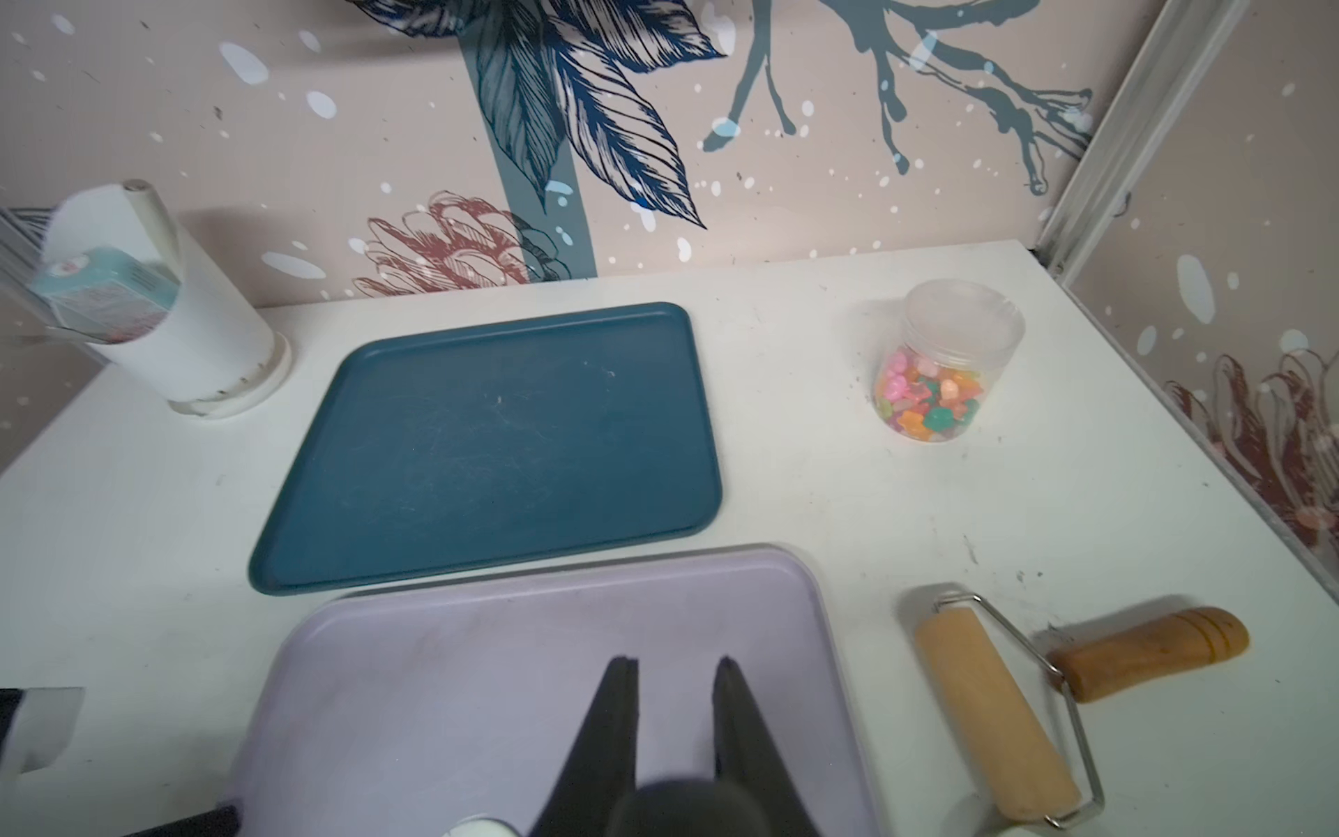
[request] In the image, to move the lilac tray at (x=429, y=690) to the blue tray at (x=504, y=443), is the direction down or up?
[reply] up
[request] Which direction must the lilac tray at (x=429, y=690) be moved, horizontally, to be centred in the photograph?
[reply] right
